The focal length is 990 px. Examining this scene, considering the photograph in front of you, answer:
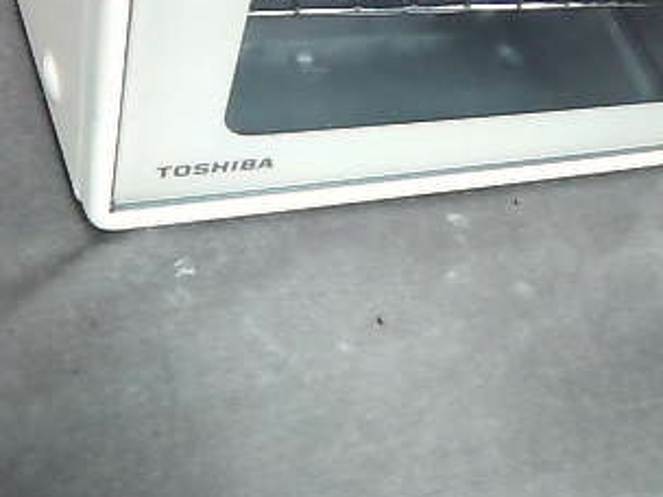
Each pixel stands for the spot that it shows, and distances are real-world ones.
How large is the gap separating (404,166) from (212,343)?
4.00 inches

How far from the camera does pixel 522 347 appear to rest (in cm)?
41.3

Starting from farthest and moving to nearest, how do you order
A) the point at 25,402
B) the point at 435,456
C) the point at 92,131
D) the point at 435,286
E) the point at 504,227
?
1. the point at 504,227
2. the point at 435,286
3. the point at 435,456
4. the point at 25,402
5. the point at 92,131

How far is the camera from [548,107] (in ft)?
1.313

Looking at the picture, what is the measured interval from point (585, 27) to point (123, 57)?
0.876ft

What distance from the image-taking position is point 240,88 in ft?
1.046

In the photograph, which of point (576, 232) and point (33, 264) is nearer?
point (33, 264)

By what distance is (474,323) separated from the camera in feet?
1.359

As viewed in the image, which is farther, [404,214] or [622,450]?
[404,214]

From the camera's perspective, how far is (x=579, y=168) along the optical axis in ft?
1.443

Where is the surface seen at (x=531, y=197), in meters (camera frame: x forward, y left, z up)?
(0.463, -0.094, 0.025)

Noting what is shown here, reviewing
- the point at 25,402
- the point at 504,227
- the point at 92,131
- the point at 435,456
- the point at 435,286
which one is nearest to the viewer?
the point at 92,131

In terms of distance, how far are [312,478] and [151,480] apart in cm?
5.6

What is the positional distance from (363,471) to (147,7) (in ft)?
0.587

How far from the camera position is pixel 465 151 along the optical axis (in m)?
0.402

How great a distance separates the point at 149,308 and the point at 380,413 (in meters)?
0.095

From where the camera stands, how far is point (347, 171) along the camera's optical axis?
1.261 ft

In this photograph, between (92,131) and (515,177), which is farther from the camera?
(515,177)

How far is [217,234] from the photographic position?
16.02 inches

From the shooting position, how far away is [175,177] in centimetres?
35.0

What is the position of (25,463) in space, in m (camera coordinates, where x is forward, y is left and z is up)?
(0.337, 0.101, -0.072)

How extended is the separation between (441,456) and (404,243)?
0.326ft

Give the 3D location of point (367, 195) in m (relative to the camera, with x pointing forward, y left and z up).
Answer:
(0.400, -0.014, 0.021)
